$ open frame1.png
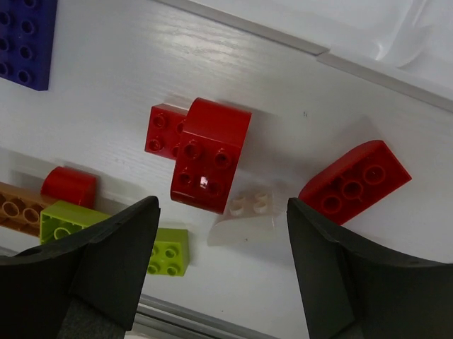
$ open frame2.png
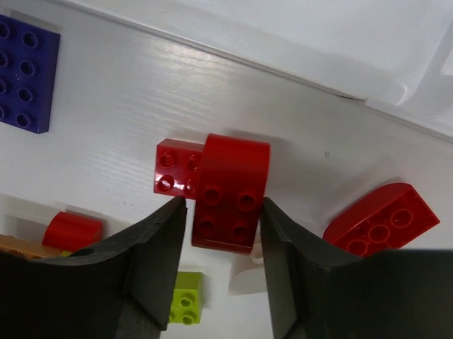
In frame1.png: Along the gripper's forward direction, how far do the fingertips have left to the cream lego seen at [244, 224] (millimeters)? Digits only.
7
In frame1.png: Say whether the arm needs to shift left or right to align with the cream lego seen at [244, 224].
right
